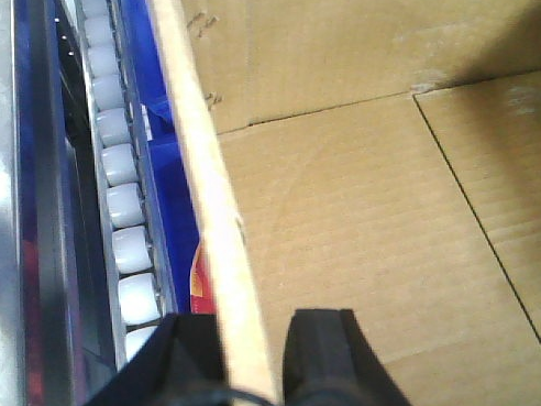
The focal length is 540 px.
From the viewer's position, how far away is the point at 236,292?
0.316ft

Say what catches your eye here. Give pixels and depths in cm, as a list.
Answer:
- open carton (383,227): 32.0 cm

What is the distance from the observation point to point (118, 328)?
360 mm

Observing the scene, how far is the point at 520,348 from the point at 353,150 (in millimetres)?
144

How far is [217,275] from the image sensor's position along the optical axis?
0.10 meters

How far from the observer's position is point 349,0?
26.9 cm

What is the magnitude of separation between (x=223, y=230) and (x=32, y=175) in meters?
0.34

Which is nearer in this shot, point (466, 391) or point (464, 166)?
point (466, 391)

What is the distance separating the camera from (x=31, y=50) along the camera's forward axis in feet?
1.49

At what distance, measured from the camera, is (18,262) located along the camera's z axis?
0.35m

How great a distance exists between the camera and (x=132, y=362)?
95 mm

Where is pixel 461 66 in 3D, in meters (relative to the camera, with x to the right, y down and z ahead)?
(0.121, -0.087, 0.350)

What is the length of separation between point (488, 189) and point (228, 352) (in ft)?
0.94

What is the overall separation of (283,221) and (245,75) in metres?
0.09

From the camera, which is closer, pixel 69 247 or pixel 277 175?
pixel 277 175

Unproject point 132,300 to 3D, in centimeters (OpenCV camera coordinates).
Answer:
(-9.4, 6.7, 36.9)

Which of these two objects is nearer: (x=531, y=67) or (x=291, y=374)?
(x=291, y=374)

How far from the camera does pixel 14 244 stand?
1.171 ft
